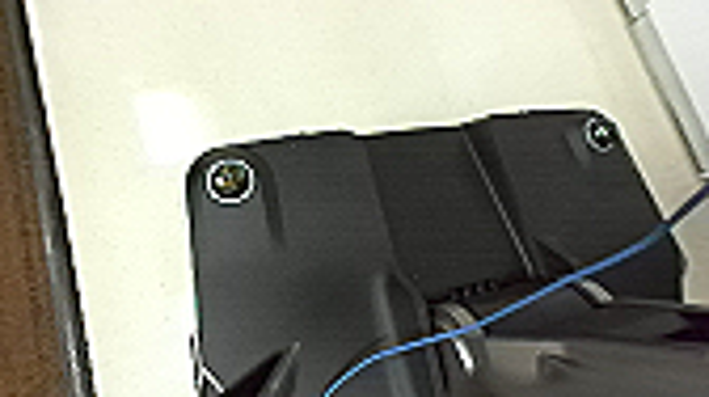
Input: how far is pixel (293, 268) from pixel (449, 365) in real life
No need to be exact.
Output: about 0.19m
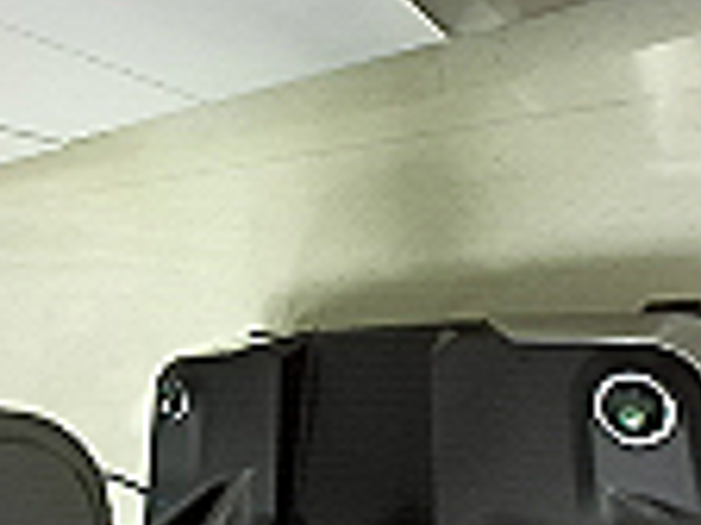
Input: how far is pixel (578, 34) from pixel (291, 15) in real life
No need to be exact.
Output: about 0.38m
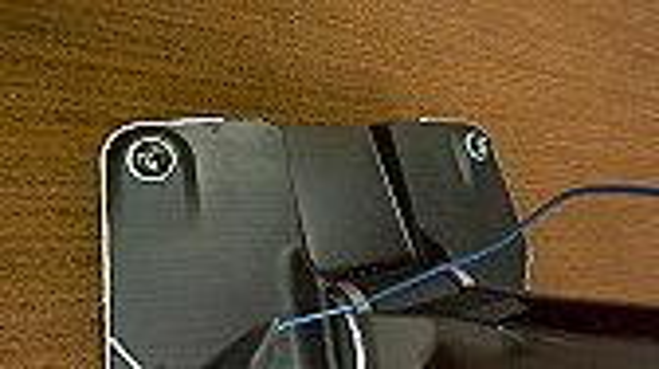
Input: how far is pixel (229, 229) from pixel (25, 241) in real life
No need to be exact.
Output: about 0.37m
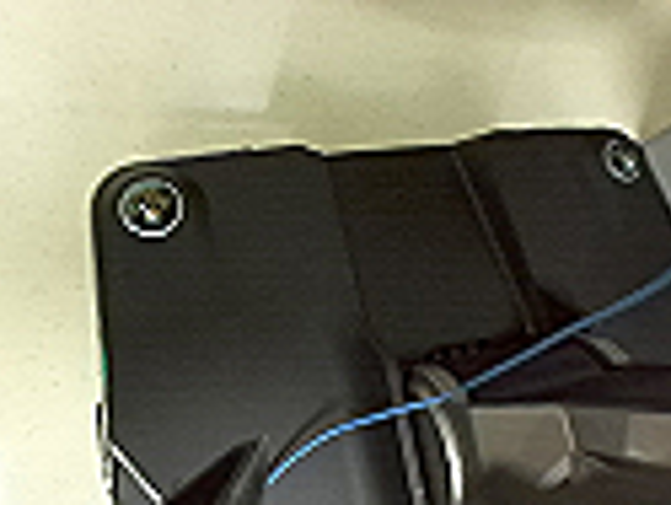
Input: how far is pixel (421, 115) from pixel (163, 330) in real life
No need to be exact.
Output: about 0.65m
